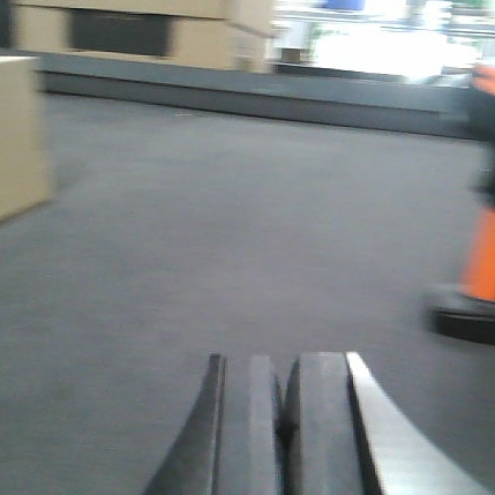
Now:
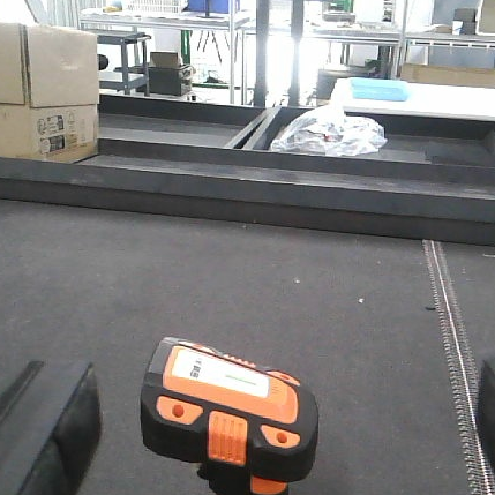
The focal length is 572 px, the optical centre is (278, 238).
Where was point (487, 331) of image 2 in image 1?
out of view
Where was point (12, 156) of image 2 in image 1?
[204, 69]
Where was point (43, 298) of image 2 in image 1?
[248, 164]
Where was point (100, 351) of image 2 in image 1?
[310, 196]
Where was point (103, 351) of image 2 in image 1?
[312, 196]
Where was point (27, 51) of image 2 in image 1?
out of view
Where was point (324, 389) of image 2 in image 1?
out of view
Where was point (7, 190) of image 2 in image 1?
[197, 100]
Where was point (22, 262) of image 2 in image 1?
[222, 144]
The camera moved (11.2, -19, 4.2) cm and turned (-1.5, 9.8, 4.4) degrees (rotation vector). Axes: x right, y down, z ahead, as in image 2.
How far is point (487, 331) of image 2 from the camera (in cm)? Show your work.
In image 1: out of view, so can't triangulate
Depth by eye ≈ 69.3 cm
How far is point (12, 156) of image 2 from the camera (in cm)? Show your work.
In image 1: (204, 69)
Lens distortion: small
Corrected for the turn = (204, 69) rotated by (1.5, -9.8, -4.4) degrees = (86, 56)
Parallax in y = 56 - 156 = -100 px
Pixels from centre = 56 - 238 = -182 px
Depth = (focal length · move down - pixels from centre · move ahead) / parallax = (572 · (-19) - (-182) · 4.2) / (-100) = (-10868 - (-764.4)) / (-100) = -10103.6 / (-100) = 101.0 cm
